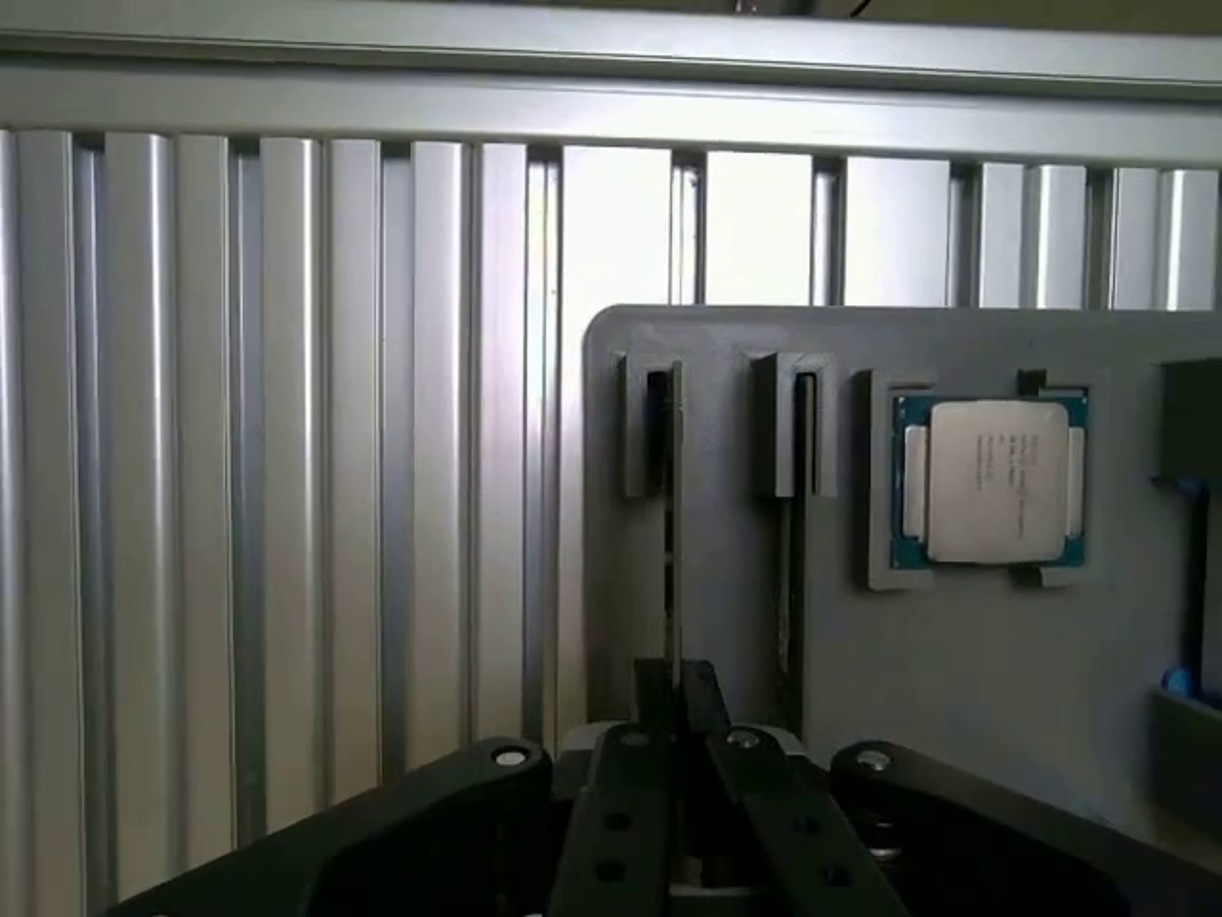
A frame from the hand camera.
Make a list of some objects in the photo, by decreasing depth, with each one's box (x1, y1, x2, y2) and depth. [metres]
- gray plastic tray: [584, 308, 1222, 846]; 0.210 m
- silver CPU processor: [903, 399, 1085, 564]; 0.194 m

